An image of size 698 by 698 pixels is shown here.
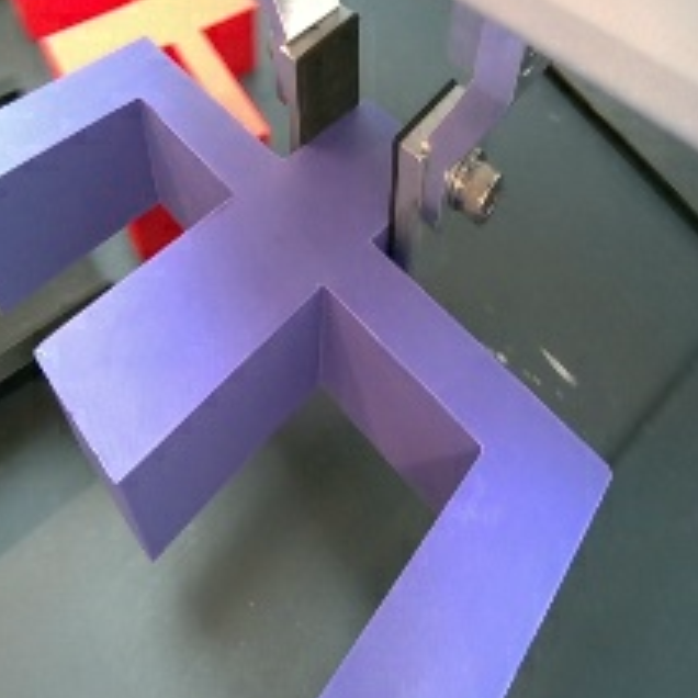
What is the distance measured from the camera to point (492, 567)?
0.092 meters

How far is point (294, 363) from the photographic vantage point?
124mm

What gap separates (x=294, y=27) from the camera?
127 mm

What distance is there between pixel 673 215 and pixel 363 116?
0.750 ft

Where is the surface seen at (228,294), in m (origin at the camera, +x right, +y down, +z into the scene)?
(-0.027, -0.009, 0.115)

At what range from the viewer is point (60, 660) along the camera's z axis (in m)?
0.172

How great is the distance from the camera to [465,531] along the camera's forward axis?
9.4 cm

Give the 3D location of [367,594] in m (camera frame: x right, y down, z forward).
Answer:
(0.007, 0.068, 0.193)

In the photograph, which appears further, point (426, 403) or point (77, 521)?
point (77, 521)

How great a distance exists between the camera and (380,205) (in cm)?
13.2

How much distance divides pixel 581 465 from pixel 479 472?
21mm

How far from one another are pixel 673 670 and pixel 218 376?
0.482 feet

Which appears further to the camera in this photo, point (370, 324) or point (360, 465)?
point (360, 465)

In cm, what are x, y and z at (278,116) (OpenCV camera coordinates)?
(-3.9, -9.6, 27.8)

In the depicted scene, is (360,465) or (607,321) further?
(607,321)

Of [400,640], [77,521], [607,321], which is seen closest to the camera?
[400,640]

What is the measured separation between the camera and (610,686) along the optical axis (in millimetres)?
157

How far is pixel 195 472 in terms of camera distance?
0.111m

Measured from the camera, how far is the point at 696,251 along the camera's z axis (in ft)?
0.926

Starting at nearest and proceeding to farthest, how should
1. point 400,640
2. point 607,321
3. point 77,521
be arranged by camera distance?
point 400,640, point 77,521, point 607,321

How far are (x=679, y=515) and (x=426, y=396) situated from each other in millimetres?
137

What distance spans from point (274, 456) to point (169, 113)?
4.23 inches

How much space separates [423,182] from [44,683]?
17.0cm
